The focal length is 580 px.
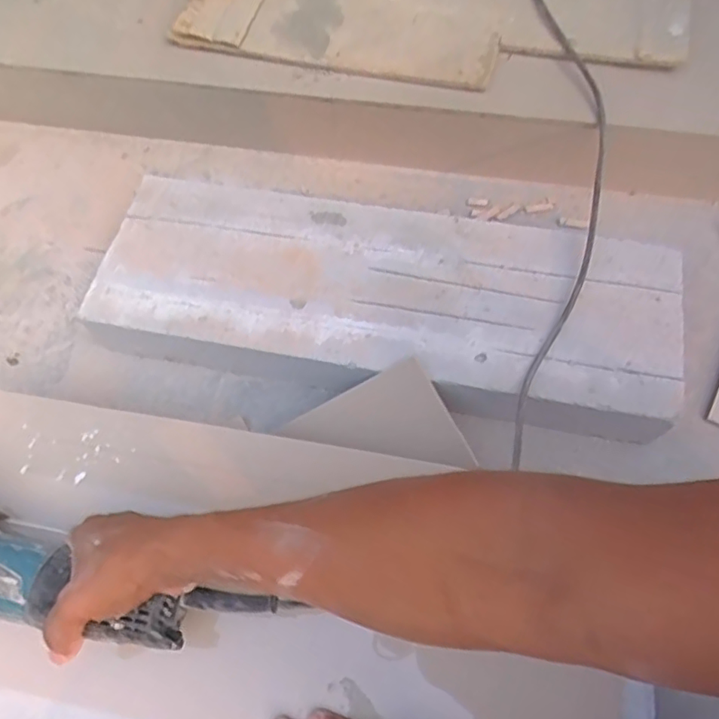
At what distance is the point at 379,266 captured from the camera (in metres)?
0.613

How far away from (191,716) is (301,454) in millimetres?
214

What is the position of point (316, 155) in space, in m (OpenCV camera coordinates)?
(-0.058, -0.271, 0.774)

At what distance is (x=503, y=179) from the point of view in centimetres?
74.3

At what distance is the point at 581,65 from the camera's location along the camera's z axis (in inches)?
26.50

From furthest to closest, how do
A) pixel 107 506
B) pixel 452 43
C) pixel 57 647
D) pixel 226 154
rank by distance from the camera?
pixel 226 154, pixel 452 43, pixel 107 506, pixel 57 647

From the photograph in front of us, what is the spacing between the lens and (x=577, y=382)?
1.806 feet

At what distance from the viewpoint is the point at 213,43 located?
0.702 meters

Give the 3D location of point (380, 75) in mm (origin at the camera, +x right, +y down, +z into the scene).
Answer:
(25, -331, 679)

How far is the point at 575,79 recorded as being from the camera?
669mm

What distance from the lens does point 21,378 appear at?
65.4 centimetres

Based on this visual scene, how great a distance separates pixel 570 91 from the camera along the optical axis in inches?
25.97

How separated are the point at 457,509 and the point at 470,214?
509mm

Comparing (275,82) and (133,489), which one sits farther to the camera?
(275,82)

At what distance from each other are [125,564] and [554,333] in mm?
429

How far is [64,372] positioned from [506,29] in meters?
0.646

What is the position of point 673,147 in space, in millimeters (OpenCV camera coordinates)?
(347, -235, 644)

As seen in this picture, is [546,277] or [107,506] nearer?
[107,506]

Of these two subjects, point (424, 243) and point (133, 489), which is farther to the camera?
point (424, 243)

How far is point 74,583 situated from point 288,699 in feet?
0.603

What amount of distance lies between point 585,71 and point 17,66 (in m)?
0.691

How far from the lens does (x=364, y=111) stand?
2.252 feet

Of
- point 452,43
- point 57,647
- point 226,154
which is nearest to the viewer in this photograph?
point 57,647
